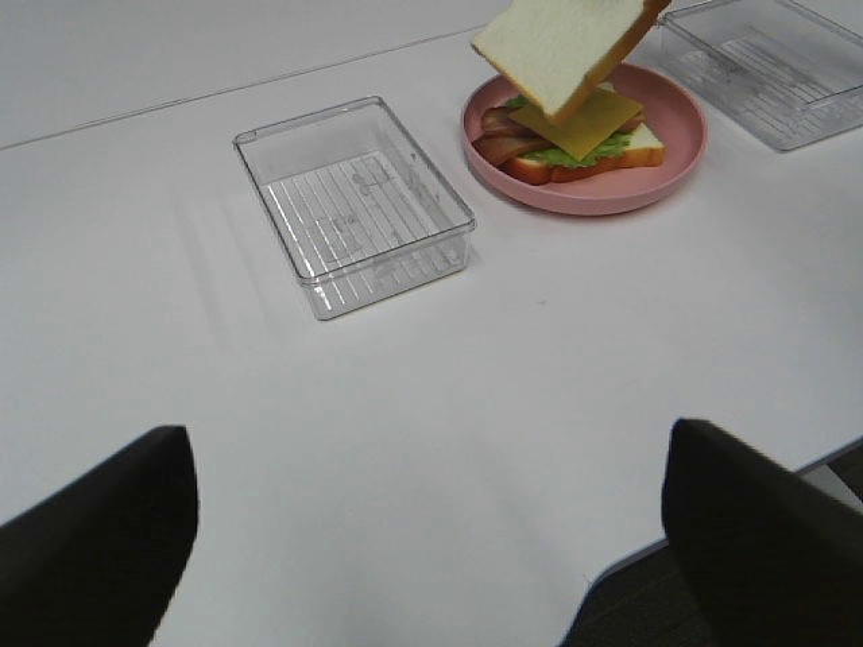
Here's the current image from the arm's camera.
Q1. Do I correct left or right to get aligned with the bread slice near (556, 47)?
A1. right

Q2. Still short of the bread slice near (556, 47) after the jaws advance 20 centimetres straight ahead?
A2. yep

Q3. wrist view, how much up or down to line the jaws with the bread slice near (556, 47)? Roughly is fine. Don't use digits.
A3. up: seven centimetres

